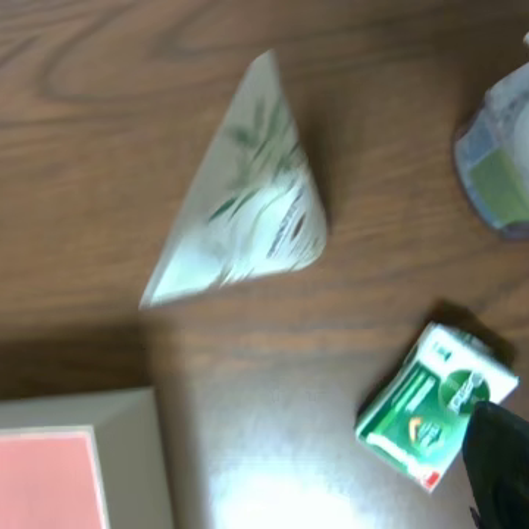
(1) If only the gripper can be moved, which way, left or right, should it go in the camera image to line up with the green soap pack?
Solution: right
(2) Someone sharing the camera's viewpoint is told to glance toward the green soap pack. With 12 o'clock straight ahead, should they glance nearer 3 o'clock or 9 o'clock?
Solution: 3 o'clock
